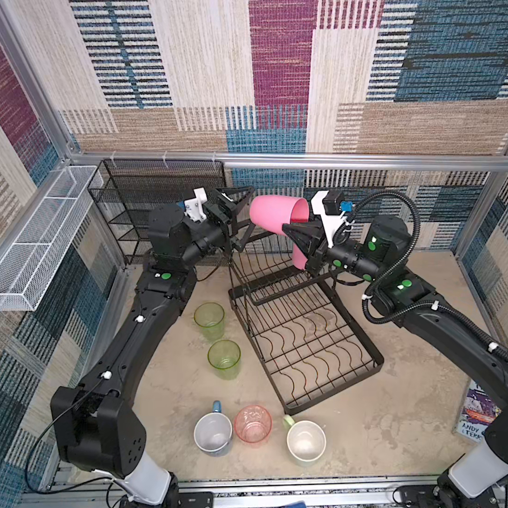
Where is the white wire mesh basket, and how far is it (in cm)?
(29, 260), 75.1 cm
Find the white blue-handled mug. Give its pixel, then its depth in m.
(212, 431), 0.829 m
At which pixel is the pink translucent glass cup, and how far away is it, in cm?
(253, 423), 86.2 cm
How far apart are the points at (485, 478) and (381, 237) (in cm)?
43.1
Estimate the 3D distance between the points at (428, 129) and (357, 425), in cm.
78.9
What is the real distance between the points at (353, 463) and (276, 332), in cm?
38.8
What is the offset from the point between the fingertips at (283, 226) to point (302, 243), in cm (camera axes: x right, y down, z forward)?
3.6, 3.2, -0.1
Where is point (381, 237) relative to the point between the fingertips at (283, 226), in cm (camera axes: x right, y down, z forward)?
14.5, 4.2, -13.7
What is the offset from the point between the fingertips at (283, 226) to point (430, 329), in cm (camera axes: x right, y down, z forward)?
21.9, 18.1, -13.7
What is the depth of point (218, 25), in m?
0.73
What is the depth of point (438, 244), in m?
1.26
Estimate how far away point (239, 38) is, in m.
0.75
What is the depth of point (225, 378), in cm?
93.9
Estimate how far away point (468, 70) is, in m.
0.82
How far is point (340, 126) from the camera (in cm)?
92.1
